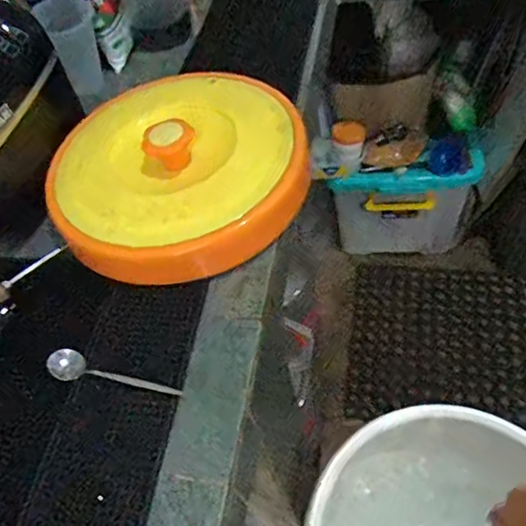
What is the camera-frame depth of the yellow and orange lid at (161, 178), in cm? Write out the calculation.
Opposite edges: (45, 178), (311, 178)
True span across the view ~ 29.9 cm
Apparent span = 311 - 45 = 266 px
Focal length ~ 510 px
Distance from the camera = focal length * true span / apparent span = 510 * 29.9 / 266 = 57.3 cm
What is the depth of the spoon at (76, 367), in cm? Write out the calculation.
Opposite edges: (51, 353), (181, 396)
True span across the view ~ 12.3 cm
Apparent span = sqrt((181 - 51)**2 + (396 - 353)**2) = 137 px
Distance from the camera = focal length * true span / apparent span = 510 * 12.3 / 137 = 45.8 cm
